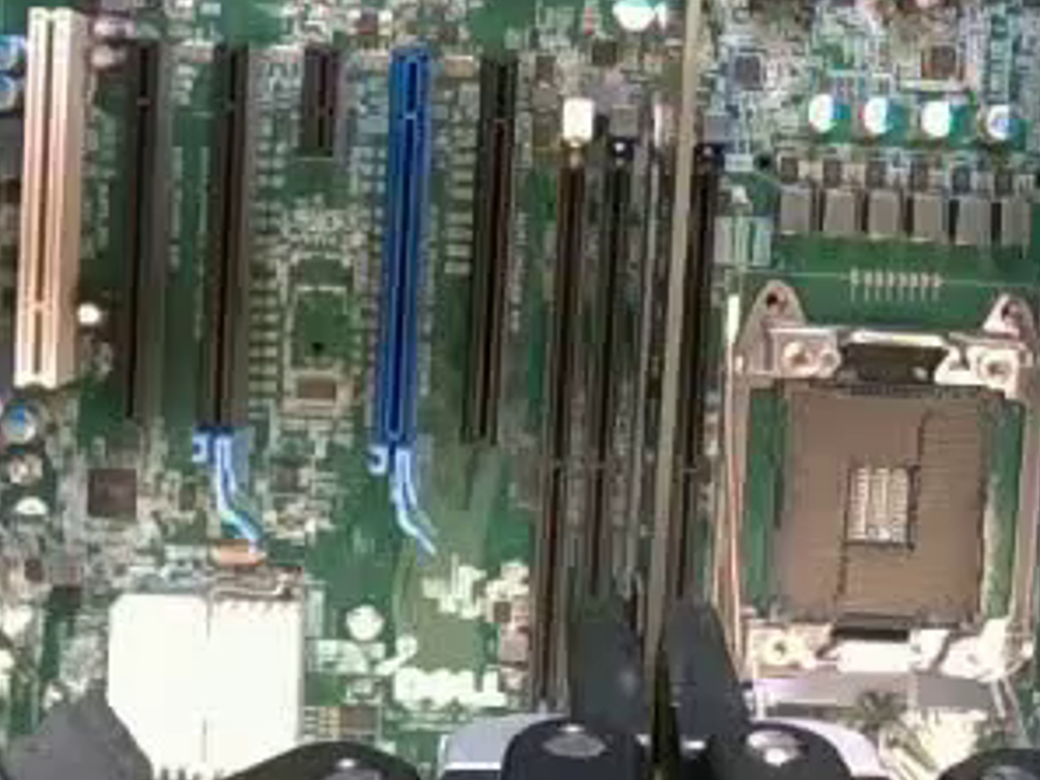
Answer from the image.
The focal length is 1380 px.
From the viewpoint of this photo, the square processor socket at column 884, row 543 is 33 centimeters away.
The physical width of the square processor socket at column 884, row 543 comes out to 5 centimeters.
